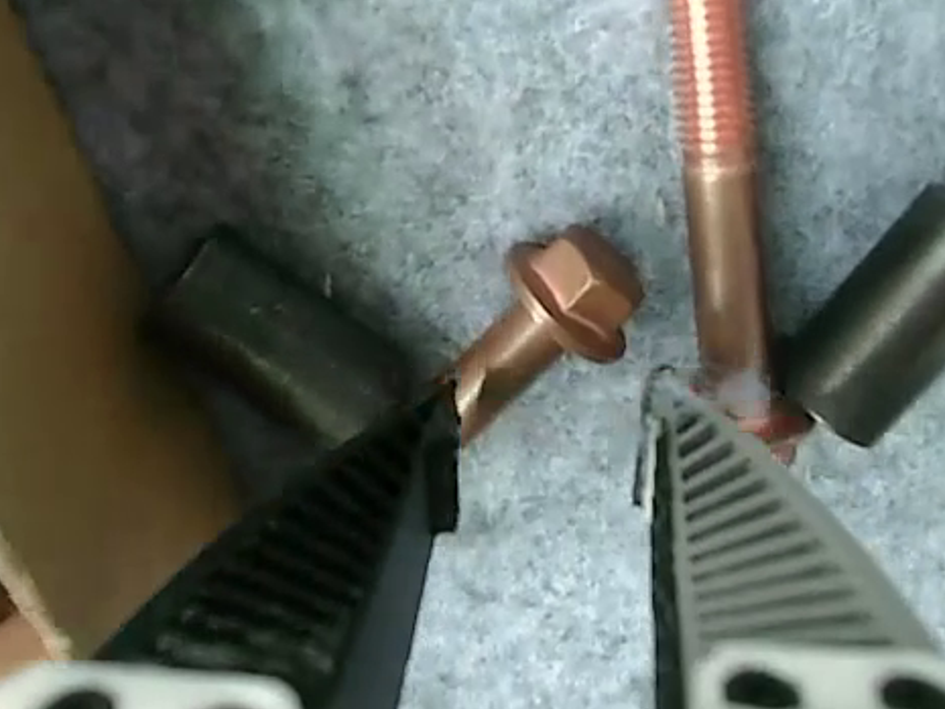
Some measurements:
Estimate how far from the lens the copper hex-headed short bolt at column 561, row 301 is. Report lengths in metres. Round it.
0.12 metres
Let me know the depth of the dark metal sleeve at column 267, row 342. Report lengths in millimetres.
119 millimetres
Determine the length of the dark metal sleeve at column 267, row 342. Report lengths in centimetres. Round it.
3 centimetres
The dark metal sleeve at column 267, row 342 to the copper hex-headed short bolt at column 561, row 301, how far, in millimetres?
38 millimetres
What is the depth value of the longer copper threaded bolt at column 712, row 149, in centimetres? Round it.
11 centimetres
